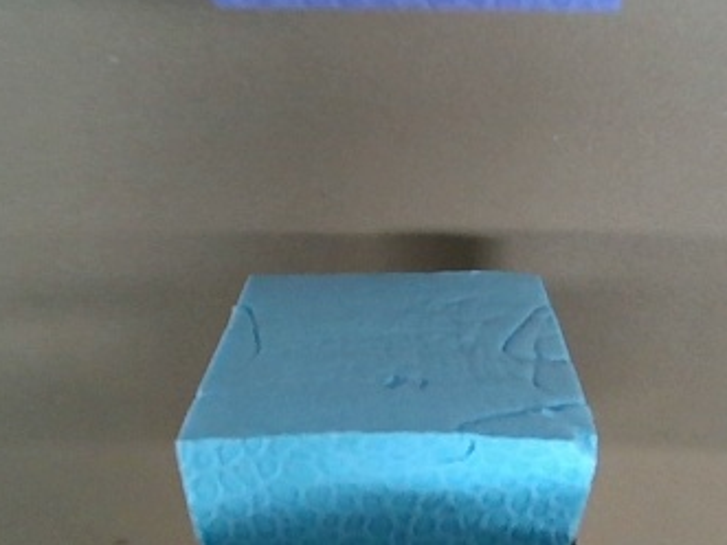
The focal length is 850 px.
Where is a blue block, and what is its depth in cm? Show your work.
Pixel: (389, 440)
Edges: (191, 513), (584, 501)
Span in pixels = √((584 − 191)² + (513 − 501)²) = 393 px
Actual span ≈ 5.7 cm
Depth = focal length × actual span / span in pixels = 850 × 5.7 / 393 = 12.3 cm
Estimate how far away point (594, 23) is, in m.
0.178
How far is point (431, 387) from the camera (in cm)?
12.9
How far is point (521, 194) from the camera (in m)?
0.196
